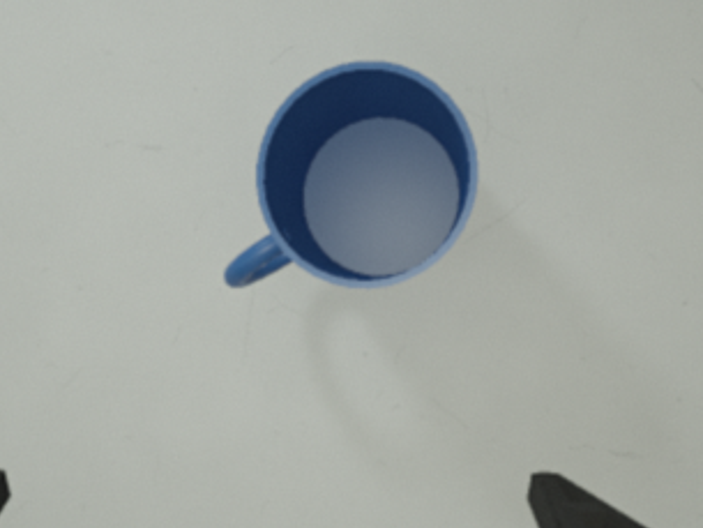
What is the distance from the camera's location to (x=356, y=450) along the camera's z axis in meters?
0.36

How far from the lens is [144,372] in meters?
0.37

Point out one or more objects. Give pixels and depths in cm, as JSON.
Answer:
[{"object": "mug", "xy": [360, 178], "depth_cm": 35.7}]

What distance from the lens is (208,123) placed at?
369mm

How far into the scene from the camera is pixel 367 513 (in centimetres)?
36.1

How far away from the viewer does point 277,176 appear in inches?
11.62

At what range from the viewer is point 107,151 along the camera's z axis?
1.232 ft

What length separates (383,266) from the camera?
356mm
